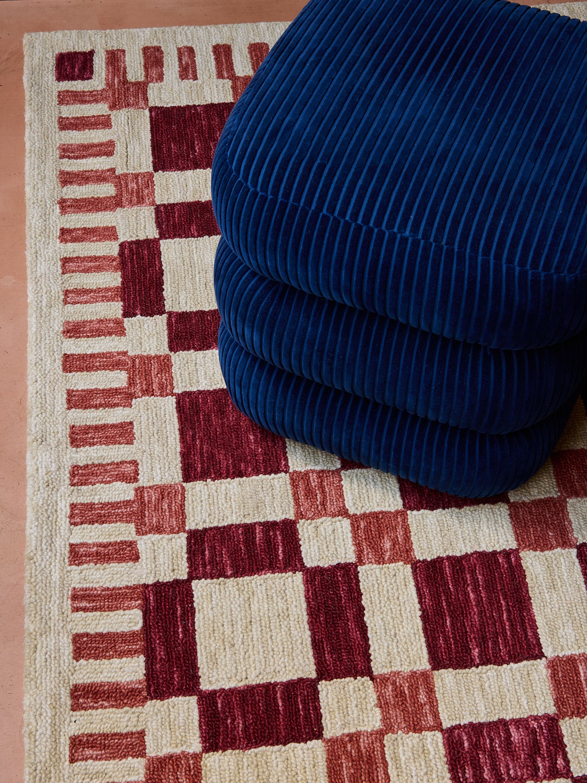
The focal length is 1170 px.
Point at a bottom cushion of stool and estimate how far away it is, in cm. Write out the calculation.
Pixel: (384, 428)
Endpoints: (227, 384), (534, 472)
Size in pixels = √((534 − 227)² + (472 − 384)²) = 319 px
Real size ≈ 41.0 cm
Depth = focal length × real size / size in pixels = 1170 × 41.0 / 319 = 150.4 cm
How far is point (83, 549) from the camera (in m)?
1.54
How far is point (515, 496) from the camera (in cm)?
158.4
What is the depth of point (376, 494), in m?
1.59
